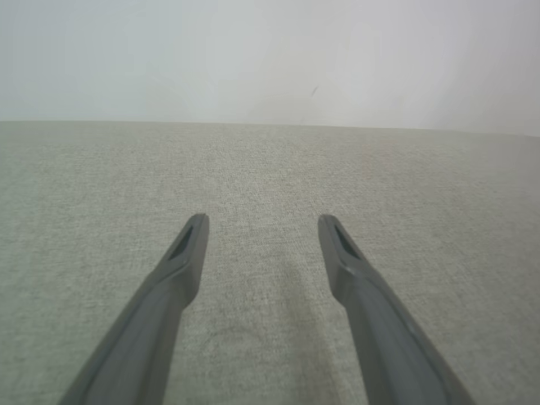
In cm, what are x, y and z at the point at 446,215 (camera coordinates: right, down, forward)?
(12.1, 0.9, 19.1)

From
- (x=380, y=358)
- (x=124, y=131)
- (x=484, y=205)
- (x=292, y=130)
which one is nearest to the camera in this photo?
(x=380, y=358)

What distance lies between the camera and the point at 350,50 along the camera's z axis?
1.597 ft

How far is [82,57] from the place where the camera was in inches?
15.08

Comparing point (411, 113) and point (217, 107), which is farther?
point (411, 113)

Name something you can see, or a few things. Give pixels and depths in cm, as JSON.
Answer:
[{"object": "table", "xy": [34, 225], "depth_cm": 13.4}]

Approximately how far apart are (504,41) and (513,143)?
335mm

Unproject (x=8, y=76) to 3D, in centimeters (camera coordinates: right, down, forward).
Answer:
(-38.2, -18.6, 36.7)

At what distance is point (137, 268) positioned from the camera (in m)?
0.120

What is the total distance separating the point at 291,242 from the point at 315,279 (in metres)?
0.025

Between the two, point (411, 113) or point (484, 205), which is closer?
point (484, 205)

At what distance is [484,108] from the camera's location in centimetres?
63.7

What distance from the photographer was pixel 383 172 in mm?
233

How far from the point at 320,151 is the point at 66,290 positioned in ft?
0.714

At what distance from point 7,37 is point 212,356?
0.509 m

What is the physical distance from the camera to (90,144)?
0.217 meters

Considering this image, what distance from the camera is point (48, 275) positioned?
11.1 centimetres

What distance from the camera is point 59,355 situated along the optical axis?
0.088 m
